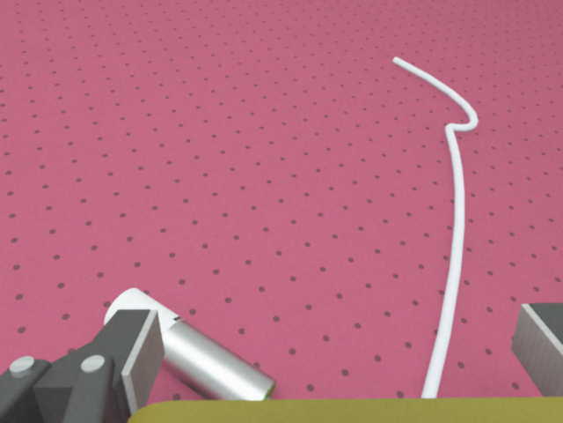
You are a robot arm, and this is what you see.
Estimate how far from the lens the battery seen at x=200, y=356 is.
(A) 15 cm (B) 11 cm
(A)
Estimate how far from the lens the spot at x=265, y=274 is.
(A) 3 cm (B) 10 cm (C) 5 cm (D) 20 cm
(D)
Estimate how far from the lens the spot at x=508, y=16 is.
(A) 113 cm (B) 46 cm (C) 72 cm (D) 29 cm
(B)
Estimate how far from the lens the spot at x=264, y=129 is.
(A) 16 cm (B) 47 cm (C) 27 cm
(C)
